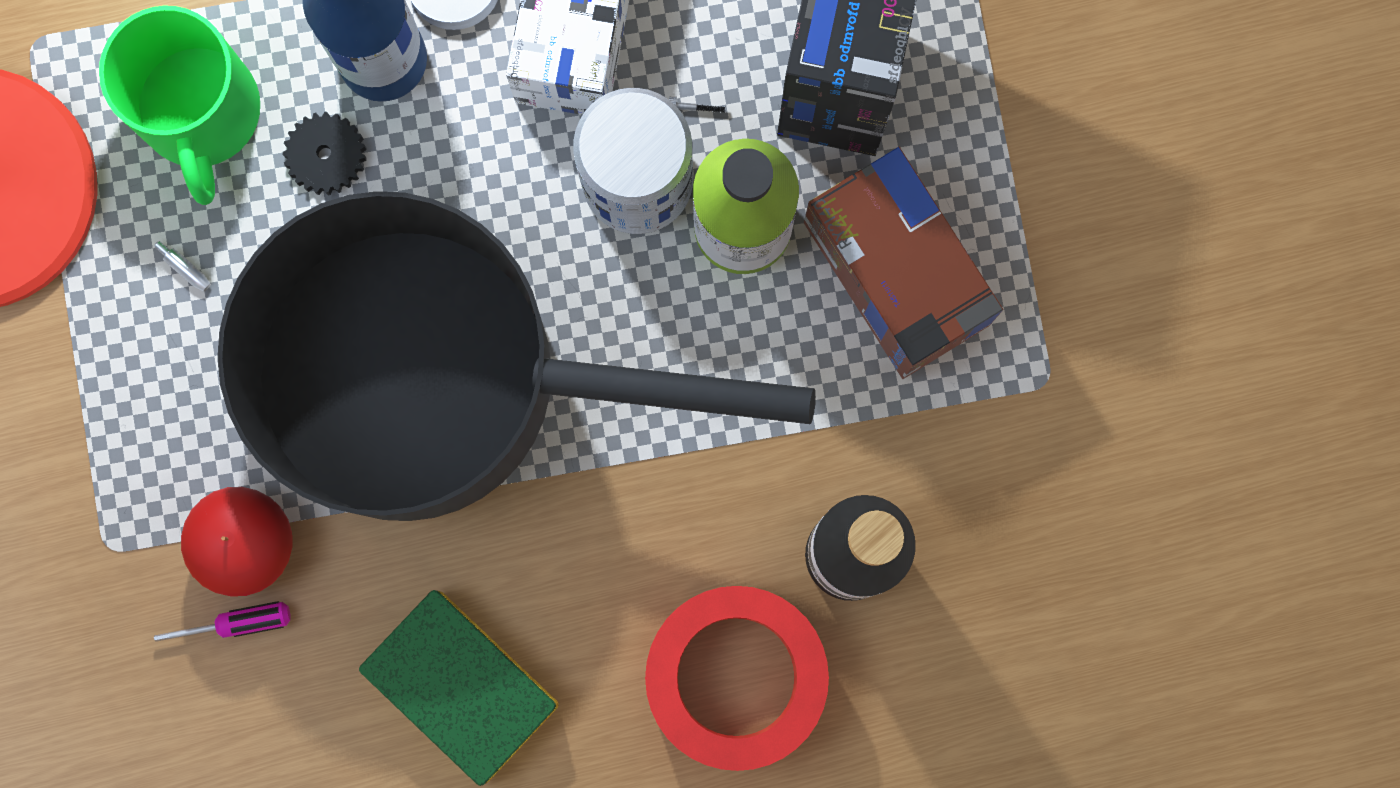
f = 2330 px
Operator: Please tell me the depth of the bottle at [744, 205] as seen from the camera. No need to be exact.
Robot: 1.4m or so.
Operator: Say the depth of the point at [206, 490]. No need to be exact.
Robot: It's about 1.5m away.
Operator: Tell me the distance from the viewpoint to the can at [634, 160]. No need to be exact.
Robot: It's about 1.4m away.
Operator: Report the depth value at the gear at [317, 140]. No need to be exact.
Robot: Estimated at 1.5m.
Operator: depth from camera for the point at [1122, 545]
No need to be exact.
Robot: I'd say 1.5m.
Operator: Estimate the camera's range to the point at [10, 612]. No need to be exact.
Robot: Depth: 1.5m.
